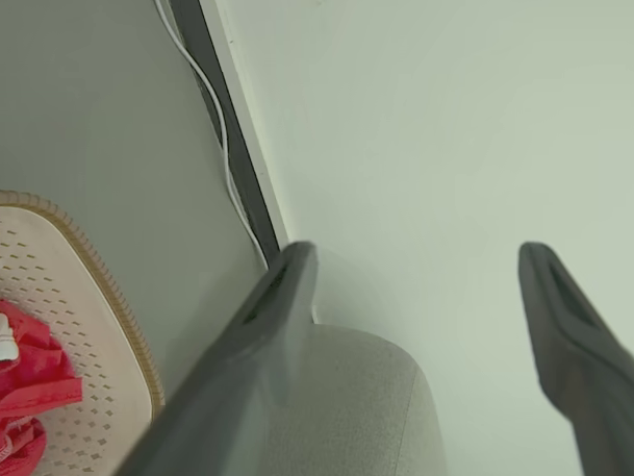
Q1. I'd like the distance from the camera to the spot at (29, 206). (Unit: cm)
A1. 36.1 centimetres.

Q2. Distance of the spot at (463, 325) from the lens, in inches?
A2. 32.3 inches.

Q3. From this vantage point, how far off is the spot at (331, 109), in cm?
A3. 70.2 centimetres.

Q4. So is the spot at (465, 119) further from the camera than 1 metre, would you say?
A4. No.

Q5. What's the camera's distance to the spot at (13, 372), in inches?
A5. 16.5 inches.

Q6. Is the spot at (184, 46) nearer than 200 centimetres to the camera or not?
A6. Yes.

